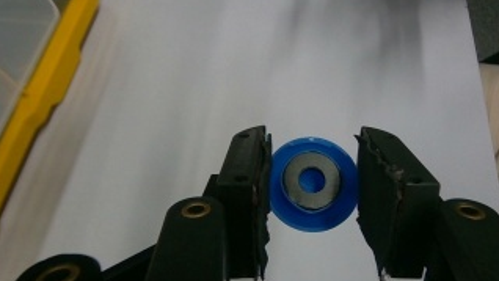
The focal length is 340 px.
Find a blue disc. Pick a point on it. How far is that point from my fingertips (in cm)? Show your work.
Where the fingertips would meet: at (312, 164), depth ≈ 11.2 cm
Blue disc: at (306, 218), depth ≈ 8.8 cm
Ahead = object depth - fingertip depth = 8.8 - 11.2 = -2.4 cm
Right of the fingertips ≈ -0.4 cm
Down from the fingertips ≈ 1.3 cm
Total distance = sqrt(ahead^2 + right^2 + down^2) = sqrt((-2.4)^2 + (-0.4)^2 + 1.3^2) = 2.8 cm
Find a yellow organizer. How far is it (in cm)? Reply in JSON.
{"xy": [46, 76], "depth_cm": 27.9}
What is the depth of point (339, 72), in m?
0.301
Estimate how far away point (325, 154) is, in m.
0.089
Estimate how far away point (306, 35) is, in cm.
32.2
